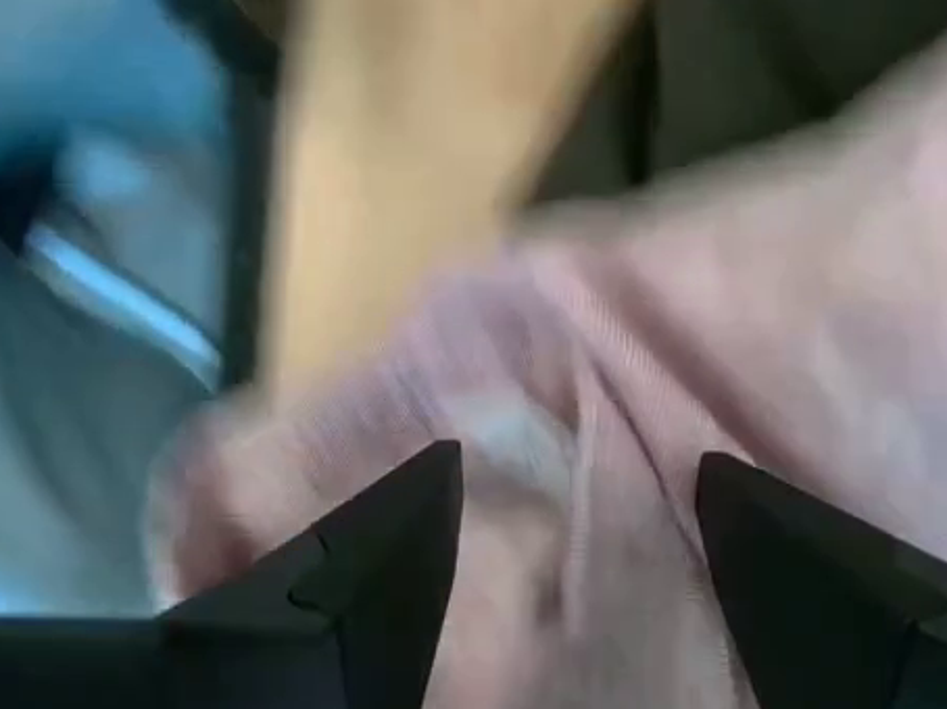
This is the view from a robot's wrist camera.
[request] For the tool to point directly at the pink cloth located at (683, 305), does it move up or down in the camera picture? Use a full sentence.
[reply] Judging by the wrist camera, the tool tip reaches alignment with the pink cloth by moving up.
[request] Looking at this photo, what's the depth of the pink cloth in cm? Use a full sentence.
[reply] From where the picture was taken, the pink cloth is about 14.7 centimeters away.
[request] distance left right from fingers to the pink cloth in cm? Use a full sentence.
[reply] The left/right displacement of the pink cloth relative to the tool tip is 2.5 centimeters to the right.
